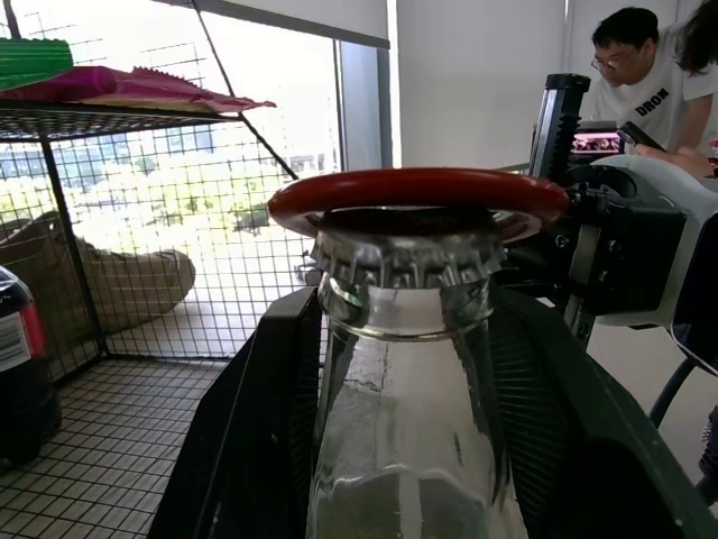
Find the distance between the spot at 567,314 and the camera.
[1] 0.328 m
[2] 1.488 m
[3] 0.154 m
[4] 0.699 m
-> [3]
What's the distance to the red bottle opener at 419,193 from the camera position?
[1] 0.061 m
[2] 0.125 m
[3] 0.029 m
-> [1]
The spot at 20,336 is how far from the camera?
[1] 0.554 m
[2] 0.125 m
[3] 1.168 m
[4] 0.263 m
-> [4]
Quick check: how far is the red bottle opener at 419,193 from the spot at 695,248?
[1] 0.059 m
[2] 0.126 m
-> [2]
